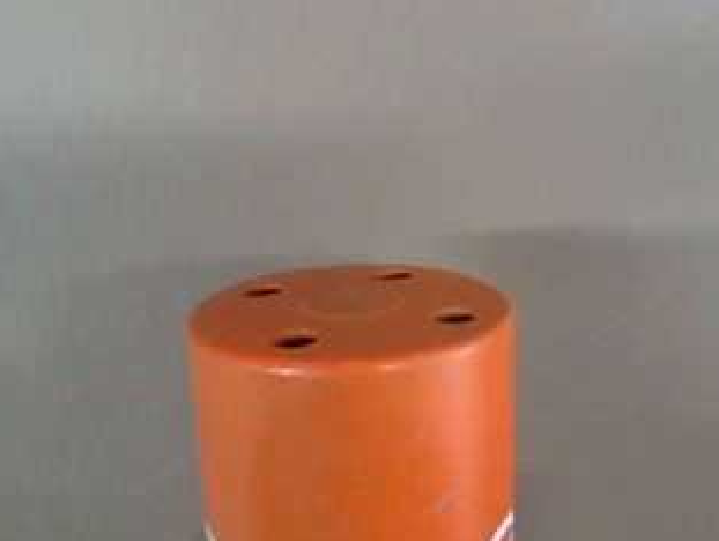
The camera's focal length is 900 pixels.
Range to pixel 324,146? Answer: ~18.8 centimeters
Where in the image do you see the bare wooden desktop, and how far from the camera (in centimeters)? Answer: Can't see any bare wooden desktop
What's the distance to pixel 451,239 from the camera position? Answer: ~19.0 centimeters
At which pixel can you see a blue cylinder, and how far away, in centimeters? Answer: Not in view
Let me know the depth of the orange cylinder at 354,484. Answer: ~11.2 centimeters
